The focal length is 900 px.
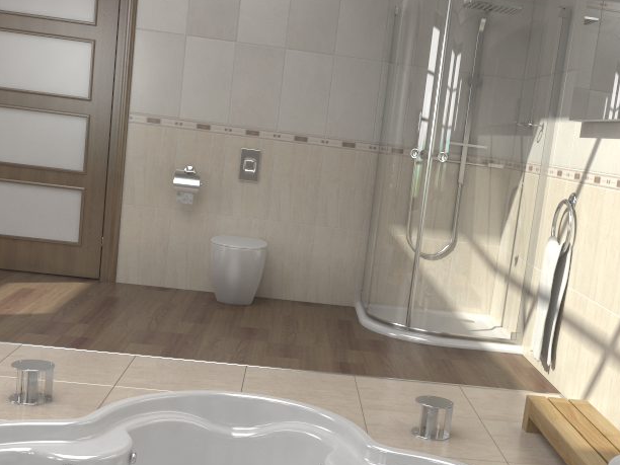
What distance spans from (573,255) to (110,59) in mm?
3080

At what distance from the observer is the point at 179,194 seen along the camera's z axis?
18.4 ft

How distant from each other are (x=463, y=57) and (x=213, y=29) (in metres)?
1.65

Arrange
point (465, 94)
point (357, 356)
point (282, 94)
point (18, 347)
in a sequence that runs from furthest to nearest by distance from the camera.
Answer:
1. point (282, 94)
2. point (465, 94)
3. point (357, 356)
4. point (18, 347)

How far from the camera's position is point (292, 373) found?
4.10 metres

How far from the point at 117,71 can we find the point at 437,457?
3497 mm

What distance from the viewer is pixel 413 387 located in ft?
13.3

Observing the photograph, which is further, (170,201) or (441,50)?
(170,201)

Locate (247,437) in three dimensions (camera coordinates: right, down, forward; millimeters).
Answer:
(-249, 819, 3588)

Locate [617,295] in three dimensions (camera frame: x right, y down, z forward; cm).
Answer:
(128, 26, 364)

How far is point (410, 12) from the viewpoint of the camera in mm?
5069

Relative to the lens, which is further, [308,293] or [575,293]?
[308,293]

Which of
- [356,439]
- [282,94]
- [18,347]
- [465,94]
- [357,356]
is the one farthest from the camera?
[282,94]

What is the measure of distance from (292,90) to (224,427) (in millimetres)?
2664

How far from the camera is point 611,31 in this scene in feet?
12.7

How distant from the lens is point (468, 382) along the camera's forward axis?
4247mm

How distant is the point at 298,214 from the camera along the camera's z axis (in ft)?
19.0

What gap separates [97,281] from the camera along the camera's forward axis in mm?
5794

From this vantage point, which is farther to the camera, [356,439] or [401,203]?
[401,203]

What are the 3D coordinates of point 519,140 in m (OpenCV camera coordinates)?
(1.14, -0.51, 4.87)

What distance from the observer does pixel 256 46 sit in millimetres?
5658

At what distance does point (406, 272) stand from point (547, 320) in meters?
0.89

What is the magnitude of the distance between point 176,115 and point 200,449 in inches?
106
